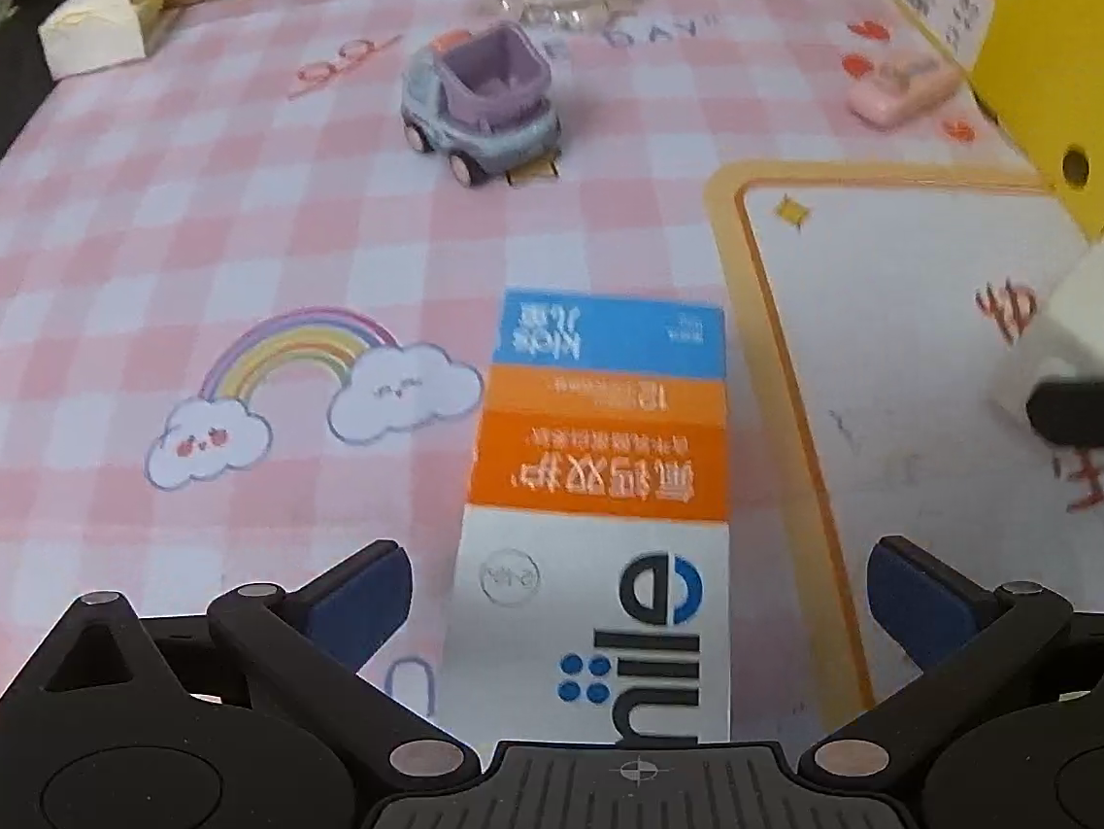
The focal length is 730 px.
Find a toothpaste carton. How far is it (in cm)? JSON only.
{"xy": [588, 627], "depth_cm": 12.7}
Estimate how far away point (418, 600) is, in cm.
16.8
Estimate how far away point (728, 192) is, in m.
0.259
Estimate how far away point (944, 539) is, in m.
0.185
